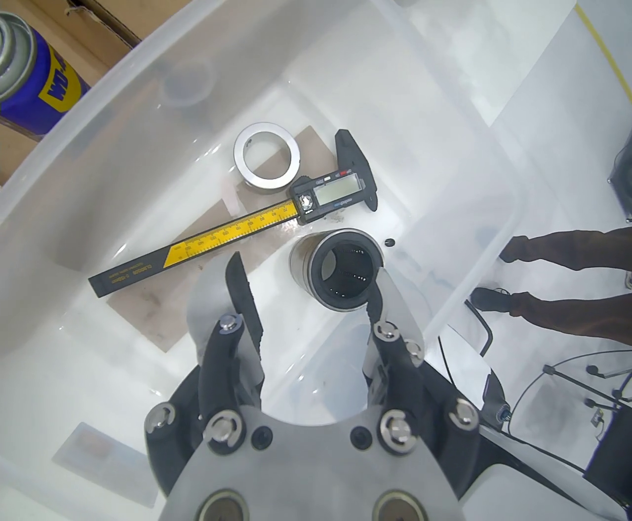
Input: Does the camera see the spot at pixel (389, 385) from a shorter distance than the spot at pixel (140, 378)?
A. Yes
B. No
Output: A. Yes
Input: Does the camera see the spot at pixel (198, 111) from a shorter distance than the spot at pixel (503, 326)?
A. Yes
B. No
Output: A. Yes
Input: Does the camera see the spot at pixel (433, 313) from a shorter distance than the spot at pixel (130, 404)?
A. No
B. Yes
Output: B. Yes
